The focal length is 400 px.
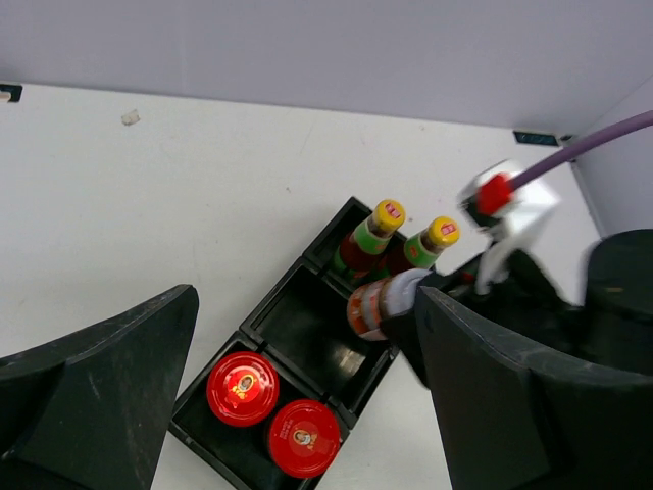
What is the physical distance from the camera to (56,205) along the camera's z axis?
535mm

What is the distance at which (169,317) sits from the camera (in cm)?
12.5

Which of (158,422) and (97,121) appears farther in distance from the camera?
(97,121)

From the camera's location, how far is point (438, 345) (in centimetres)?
12.1

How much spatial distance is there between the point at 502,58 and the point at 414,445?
609 mm

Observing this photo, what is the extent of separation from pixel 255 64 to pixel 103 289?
0.39m

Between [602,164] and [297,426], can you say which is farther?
[602,164]

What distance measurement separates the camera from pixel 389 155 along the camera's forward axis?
0.71 meters

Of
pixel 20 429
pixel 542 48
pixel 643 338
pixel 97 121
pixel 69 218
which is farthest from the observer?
pixel 542 48

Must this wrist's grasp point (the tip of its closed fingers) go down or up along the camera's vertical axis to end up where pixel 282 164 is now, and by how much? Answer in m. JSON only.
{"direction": "up", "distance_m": 0.152}

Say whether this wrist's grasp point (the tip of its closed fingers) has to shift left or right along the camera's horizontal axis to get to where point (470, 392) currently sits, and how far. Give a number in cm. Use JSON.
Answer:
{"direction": "right", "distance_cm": 4.2}

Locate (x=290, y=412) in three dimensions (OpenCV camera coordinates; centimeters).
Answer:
(-2.6, 15.1, 36.9)

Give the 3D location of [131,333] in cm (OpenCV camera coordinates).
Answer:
(-4.7, 2.1, 10.0)

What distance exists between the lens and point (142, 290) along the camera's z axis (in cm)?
51.7

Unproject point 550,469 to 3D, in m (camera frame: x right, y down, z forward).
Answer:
(0.039, 0.037, 0.066)

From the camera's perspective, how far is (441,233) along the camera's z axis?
42.5cm

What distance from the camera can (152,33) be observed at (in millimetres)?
549

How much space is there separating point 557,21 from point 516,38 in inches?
2.25

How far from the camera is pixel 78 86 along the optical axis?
2.021ft

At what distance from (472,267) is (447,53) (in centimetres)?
49.4

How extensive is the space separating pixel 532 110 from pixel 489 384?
0.85m

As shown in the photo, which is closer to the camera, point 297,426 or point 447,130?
point 297,426

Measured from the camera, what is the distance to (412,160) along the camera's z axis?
71.6 centimetres

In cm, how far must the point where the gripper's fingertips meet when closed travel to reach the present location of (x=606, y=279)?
14.1

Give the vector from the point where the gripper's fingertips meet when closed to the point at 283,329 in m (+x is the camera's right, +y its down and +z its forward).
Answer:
(-0.042, 0.091, 0.387)

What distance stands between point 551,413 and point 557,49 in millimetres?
767

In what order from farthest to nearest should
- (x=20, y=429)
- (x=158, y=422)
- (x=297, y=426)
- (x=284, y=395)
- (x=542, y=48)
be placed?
(x=542, y=48)
(x=284, y=395)
(x=297, y=426)
(x=158, y=422)
(x=20, y=429)
